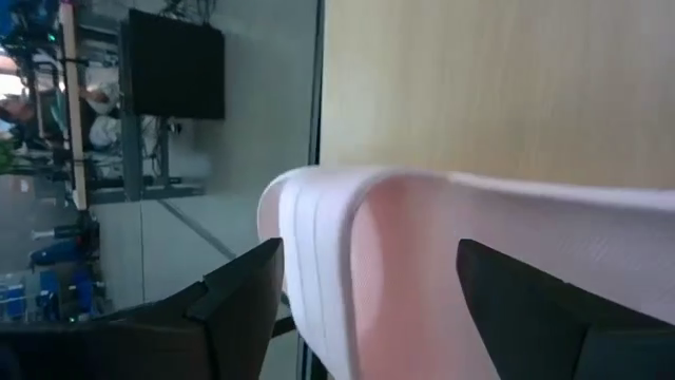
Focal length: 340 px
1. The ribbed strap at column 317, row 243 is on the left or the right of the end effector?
left
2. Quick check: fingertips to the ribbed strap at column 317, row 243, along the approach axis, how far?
around 1.4 cm
